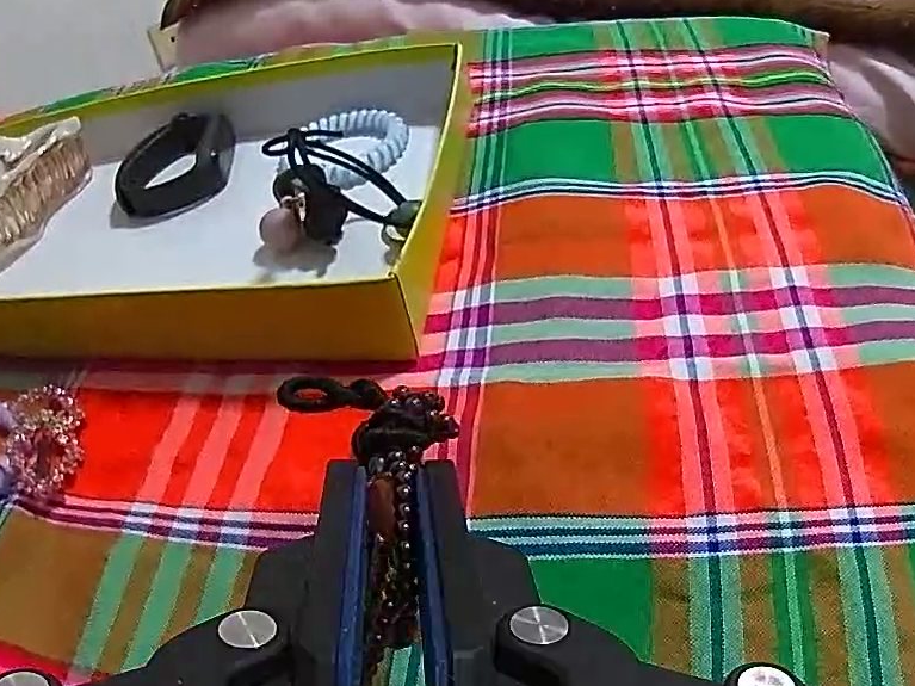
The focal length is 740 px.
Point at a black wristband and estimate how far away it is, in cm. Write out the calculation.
Location: (205, 136)
Endpoints: (123, 208), (233, 128)
Apparent size = √((233 - 123)² + (208 - 128)²) = 136 px
Real size ≈ 6.1 cm
Distance = focal length × real size / apparent size = 740 × 6.1 / 136 = 33.2 cm
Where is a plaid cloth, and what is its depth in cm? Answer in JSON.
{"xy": [696, 346], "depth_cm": 19.1}
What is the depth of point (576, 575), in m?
0.15
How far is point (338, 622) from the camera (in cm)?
7.9
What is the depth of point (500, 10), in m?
0.48
